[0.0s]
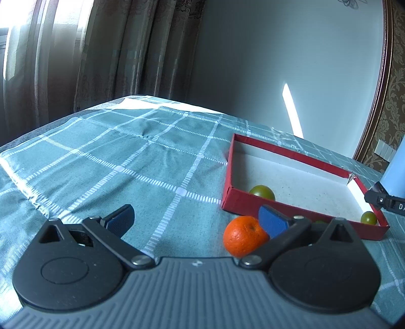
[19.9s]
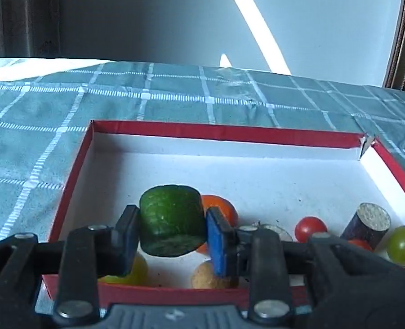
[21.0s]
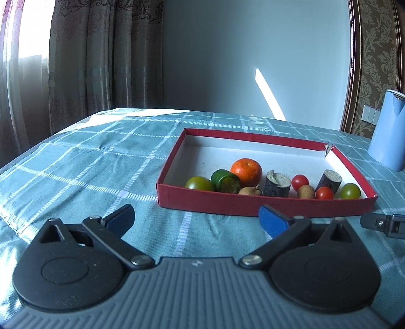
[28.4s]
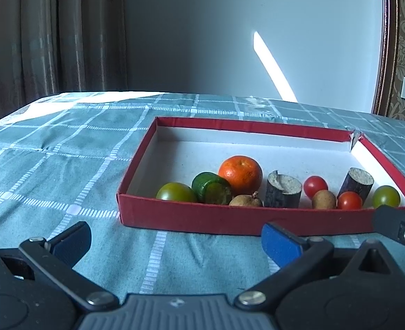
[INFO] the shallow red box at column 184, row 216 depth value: 20.1 centimeters.
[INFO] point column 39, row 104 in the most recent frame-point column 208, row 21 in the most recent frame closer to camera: Point column 39, row 104 in the most recent frame.
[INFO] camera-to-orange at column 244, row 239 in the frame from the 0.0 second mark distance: 15.2 centimeters.
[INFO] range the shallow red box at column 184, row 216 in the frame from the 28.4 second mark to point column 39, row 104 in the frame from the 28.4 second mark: 54.9 centimeters.
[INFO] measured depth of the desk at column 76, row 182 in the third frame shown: 24.1 centimeters.
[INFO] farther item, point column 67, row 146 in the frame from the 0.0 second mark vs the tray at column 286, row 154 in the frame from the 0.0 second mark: The tray at column 286, row 154 in the frame from the 0.0 second mark.
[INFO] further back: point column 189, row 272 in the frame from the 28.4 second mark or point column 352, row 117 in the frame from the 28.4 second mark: Point column 352, row 117 in the frame from the 28.4 second mark.
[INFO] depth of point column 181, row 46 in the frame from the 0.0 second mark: 105.9 centimeters.
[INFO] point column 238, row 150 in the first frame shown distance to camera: 36.9 centimeters.
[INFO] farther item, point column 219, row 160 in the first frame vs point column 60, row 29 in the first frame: Point column 60, row 29 in the first frame.
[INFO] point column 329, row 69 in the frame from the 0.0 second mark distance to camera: 83.5 centimeters.
